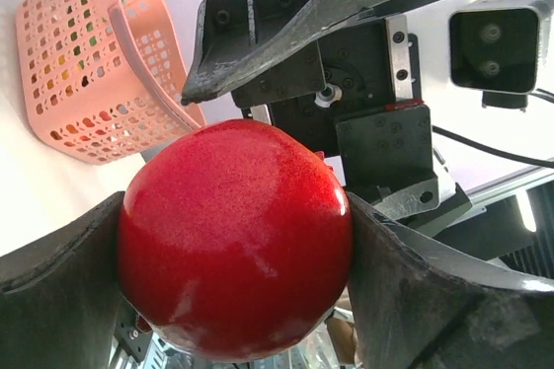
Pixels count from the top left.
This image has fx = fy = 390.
I'm wondering whether the red fruit is less wide than 4.5 cm. Format: JSON
=> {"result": false}
What's the depth of the red fruit in this frame? In centimeters, please. Format: JSON
=> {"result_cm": 9.9}
